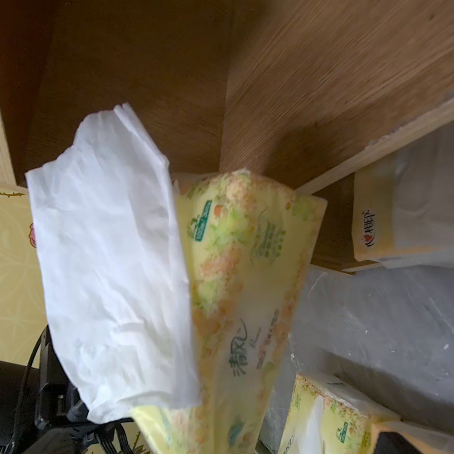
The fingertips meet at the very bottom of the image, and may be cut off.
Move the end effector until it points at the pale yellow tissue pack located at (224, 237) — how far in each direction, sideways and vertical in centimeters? right: 0.2 cm, then up: 5.0 cm
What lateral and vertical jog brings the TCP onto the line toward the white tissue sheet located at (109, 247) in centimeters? left: 3.8 cm, then up: 4.5 cm
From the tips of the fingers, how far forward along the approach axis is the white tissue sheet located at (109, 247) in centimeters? 3.8 cm
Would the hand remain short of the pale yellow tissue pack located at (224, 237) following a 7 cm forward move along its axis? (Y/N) N
